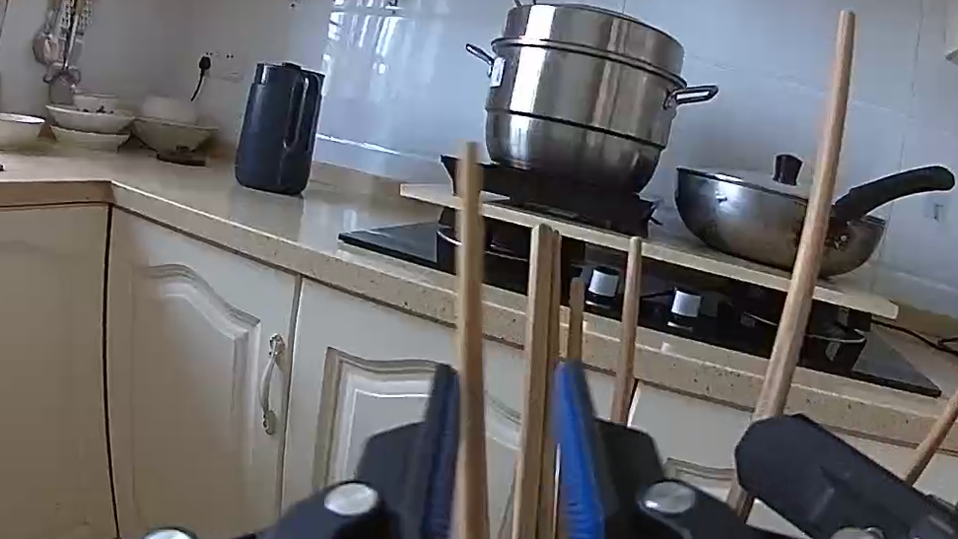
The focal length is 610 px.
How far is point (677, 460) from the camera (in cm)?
55.6
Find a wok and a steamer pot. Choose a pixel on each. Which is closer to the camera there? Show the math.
Wok: at (783, 217), depth ≈ 65.1 cm
Steamer pot: at (585, 102), depth ≈ 76.4 cm
Comparison: 65.1 < 76.4
Closer: wok
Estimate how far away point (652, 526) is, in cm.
7.5
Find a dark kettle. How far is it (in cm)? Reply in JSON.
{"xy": [276, 126], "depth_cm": 98.3}
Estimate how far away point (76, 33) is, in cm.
110.0
